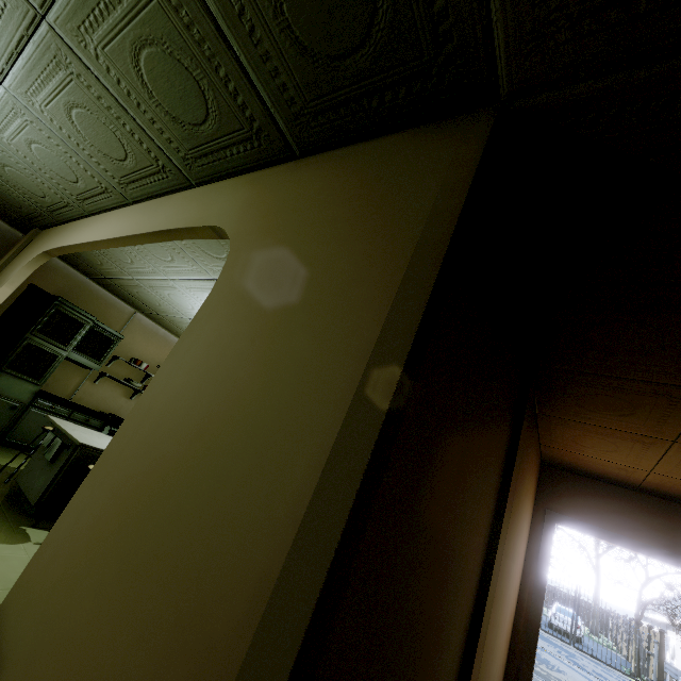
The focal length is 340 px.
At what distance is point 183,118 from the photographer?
190 cm

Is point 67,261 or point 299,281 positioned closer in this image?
point 299,281

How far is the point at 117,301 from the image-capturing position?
6453 millimetres

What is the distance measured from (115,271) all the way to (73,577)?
5031 mm

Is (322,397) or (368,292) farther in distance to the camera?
(368,292)

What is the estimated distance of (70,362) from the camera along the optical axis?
19.6ft

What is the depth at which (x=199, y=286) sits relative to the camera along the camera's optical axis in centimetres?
411

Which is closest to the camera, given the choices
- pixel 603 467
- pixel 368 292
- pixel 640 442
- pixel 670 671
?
pixel 368 292

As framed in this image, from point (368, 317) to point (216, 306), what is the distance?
73 cm

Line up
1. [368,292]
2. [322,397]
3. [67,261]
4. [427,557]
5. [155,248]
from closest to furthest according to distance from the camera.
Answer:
[322,397], [368,292], [427,557], [155,248], [67,261]

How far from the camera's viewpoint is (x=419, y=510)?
3.41 ft

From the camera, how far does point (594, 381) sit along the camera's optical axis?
2.52m

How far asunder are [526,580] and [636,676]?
23.2 m

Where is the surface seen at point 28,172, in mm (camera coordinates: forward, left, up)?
(3289, 3017, 1619)

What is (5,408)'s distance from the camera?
498 centimetres

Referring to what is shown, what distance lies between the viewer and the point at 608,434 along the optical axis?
10.4 ft

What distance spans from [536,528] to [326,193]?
16.3 feet

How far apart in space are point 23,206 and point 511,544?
6.46 meters

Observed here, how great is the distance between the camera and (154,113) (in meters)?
1.96

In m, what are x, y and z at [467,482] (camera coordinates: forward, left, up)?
(1.48, -0.55, -0.62)

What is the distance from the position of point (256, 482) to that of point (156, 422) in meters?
0.53

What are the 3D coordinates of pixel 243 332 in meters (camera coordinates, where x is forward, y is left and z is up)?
(1.22, 0.35, 0.03)
